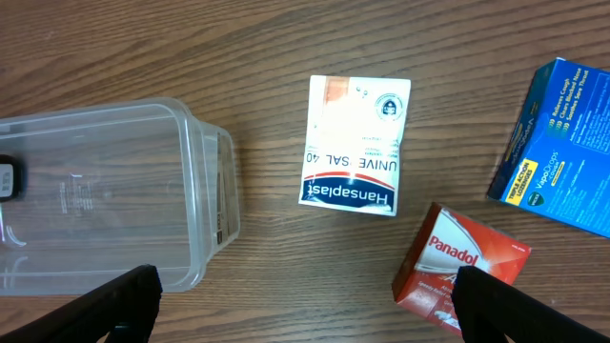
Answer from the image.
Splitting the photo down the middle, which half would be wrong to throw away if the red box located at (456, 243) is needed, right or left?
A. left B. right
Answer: B.
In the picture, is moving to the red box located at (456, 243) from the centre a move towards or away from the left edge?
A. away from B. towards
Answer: A.
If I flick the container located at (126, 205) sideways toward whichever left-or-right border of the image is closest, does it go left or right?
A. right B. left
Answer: B.
